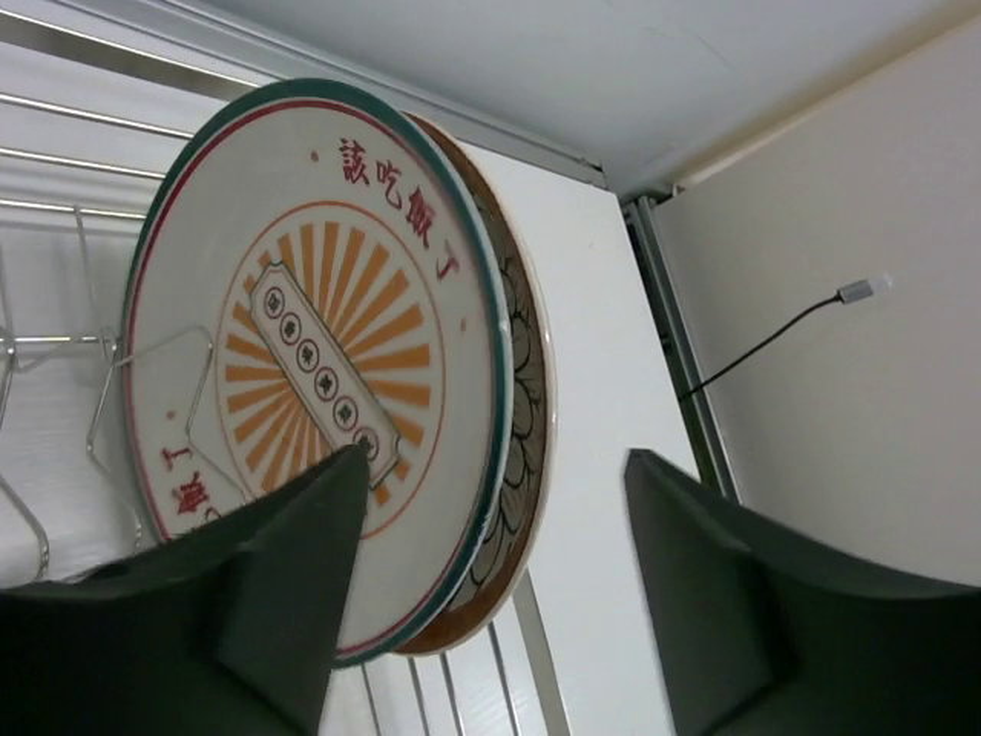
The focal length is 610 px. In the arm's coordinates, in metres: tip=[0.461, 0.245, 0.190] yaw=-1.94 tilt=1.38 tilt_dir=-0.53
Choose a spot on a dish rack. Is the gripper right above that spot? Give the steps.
Dish rack: at (46, 353)
Spot straight below the gripper: (214, 566)
Gap right in the image ≈ -0.090 m
Gap up in the image ≈ 0.080 m
Image right, in the arm's axes = (cos(yaw), sin(yaw)) = (cos(-1.94), sin(-1.94)) = (-0.361, -0.933)
Image up, in the arm's axes = (-sin(yaw), cos(yaw)) = (0.933, -0.361)
Move = gap right × image right + gap up × image up = -0.090 × (-0.361, -0.933) + 0.080 × (0.933, -0.361) = (0.107, 0.055) m
Goal = tip + move = (0.461, 0.245) + (0.107, 0.055) = (0.568, 0.300) m
Distance to move = √(0.107² + 0.055²) = 0.120 m
Lined up (within 0.02 m)? 0.120 ≥ 0.02, so no
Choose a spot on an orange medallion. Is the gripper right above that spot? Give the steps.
Orange medallion: at (307, 353)
Spot straight below the gripper: (214, 566)
Gap right in the image ≈ -0.019 m, ignoring height (the point only appears right of the landing spot because of the viewpoint)
Gap up in the image ≈ 0.056 m
Image right, in the arm's axes = (cos(yaw), sin(yaw)) = (cos(-1.94), sin(-1.94)) = (-0.361, -0.933)
Image up, in the arm's axes = (-sin(yaw), cos(yaw)) = (0.933, -0.361)
Move = gap right × image right + gap up × image up = -0.019 × (-0.361, -0.933) + 0.056 × (0.933, -0.361) = (0.059, -0.002) m
Goal = tip + move = (0.461, 0.245) + (0.059, -0.002) = (0.520, 0.243) m
Distance to move = √(0.059² + (-0.002)²) = 0.059 m
Lined up (within 0.02 m)? 0.059 ≥ 0.02, so no
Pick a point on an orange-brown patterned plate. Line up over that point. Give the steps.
Orange-brown patterned plate: at (526, 384)
Spot straight below the gripper: (214, 566)
Gap right in the image ≈ 0.011 m
Gap up in the image ≈ 0.024 m
Image right, in the arm's axes = (cos(yaw), sin(yaw)) = (cos(-1.94), sin(-1.94)) = (-0.361, -0.933)
Image up, in the arm's axes = (-sin(yaw), cos(yaw)) = (0.933, -0.361)
Move = gap right × image right + gap up × image up = 0.011 × (-0.361, -0.933) + 0.024 × (0.933, -0.361) = (0.018, -0.019) m
Goal = tip + move = (0.461, 0.245) + (0.018, -0.019) = (0.479, 0.226) m
Distance to move = √(0.018² + (-0.019)²) = 0.026 m
Lined up before the move (within 0.02 m)? 0.026 ≥ 0.02, so no
